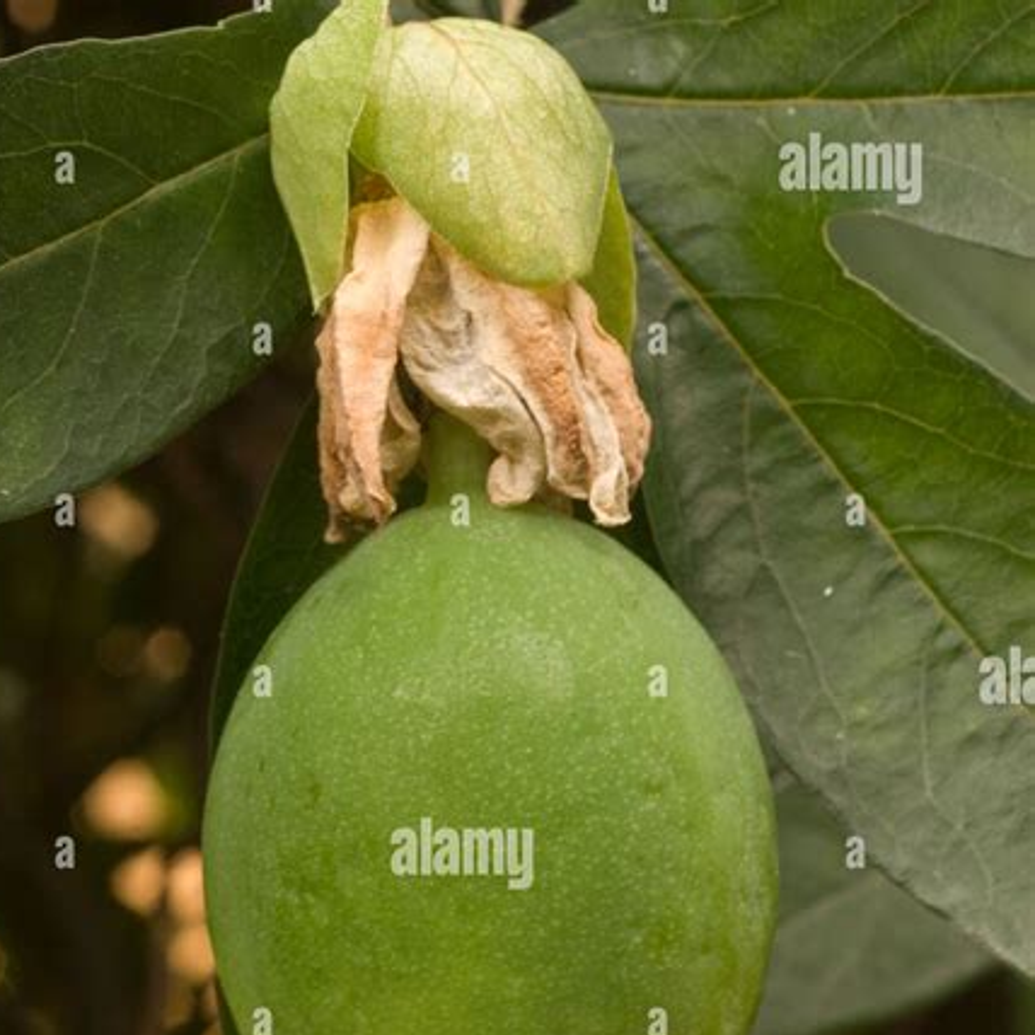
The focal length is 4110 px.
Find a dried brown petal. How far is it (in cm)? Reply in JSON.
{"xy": [368, 368], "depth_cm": 32.0}
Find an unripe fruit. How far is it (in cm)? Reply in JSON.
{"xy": [525, 956], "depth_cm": 30.1}
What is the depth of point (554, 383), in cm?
32.1
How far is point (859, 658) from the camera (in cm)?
34.6
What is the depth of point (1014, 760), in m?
0.34
